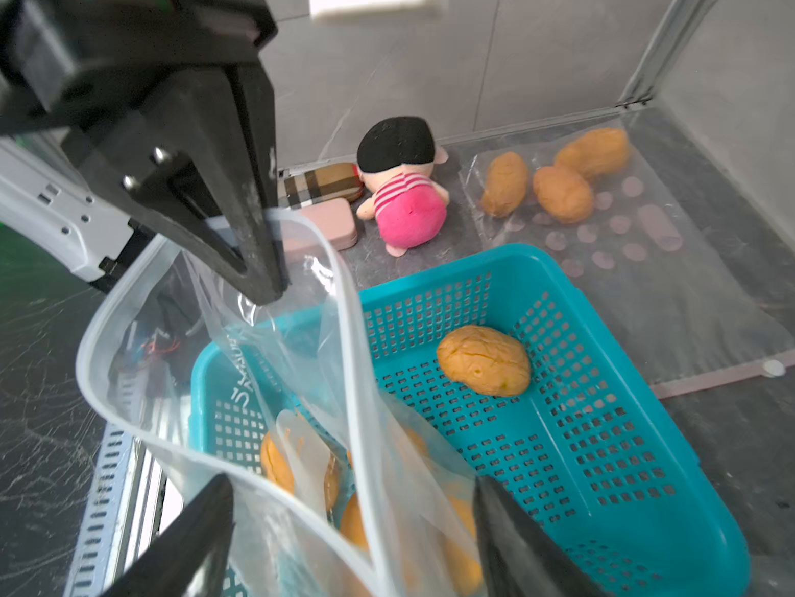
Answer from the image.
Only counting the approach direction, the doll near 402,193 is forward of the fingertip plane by 39 centimeters.
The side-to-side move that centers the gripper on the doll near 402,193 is 5 centimeters right.
